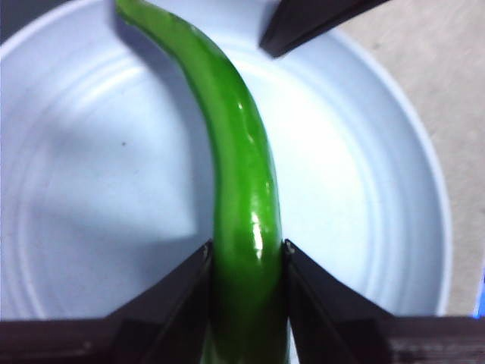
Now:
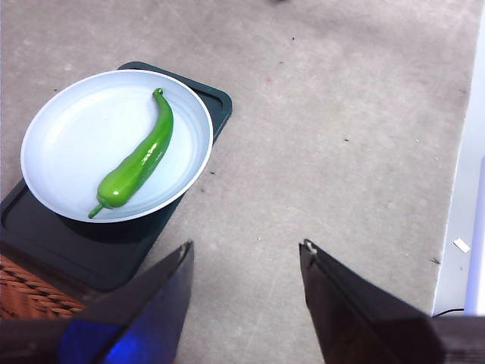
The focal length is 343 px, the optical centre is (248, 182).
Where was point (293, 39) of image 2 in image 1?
out of view
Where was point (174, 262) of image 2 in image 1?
on the gripper
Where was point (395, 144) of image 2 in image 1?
[440, 55]
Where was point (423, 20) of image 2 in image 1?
out of view
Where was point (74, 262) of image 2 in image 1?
out of view
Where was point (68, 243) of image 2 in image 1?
out of view
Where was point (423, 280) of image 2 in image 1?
[470, 237]
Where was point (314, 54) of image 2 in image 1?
out of view
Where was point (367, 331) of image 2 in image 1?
on the gripper
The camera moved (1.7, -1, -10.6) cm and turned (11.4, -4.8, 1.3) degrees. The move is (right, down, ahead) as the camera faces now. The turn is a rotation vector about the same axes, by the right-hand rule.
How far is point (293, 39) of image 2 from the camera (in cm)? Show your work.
Same point in image 1: out of view, so can't triangulate
Depth by eye: about 49.9 cm
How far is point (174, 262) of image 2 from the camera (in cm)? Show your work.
Same point in image 1: it moves with the camera, so can't triangulate
Depth by eye: about 9.9 cm
